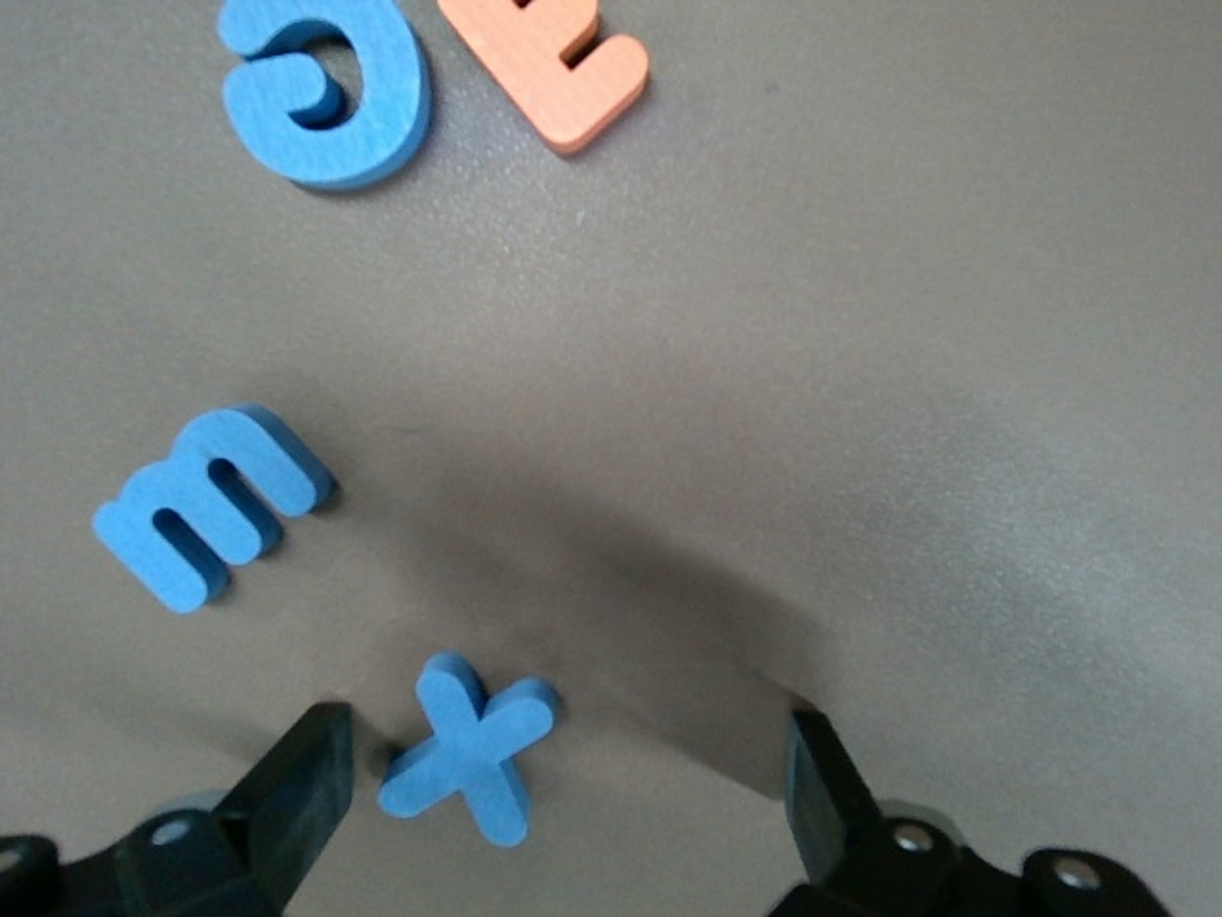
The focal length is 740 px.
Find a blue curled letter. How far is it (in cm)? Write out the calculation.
Pixel: (281, 96)
Endpoints: (224, 95), (430, 95)
Apparent size = 430 − 224 = 206 px
True size ≈ 3.2 cm
Depth = focal length × true size / apparent size = 740 × 3.2 / 206 = 11.5 cm
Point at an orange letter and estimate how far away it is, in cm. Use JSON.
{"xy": [527, 42], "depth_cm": 11.4}
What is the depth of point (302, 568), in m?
0.14
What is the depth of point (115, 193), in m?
0.12
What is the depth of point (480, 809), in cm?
13.9
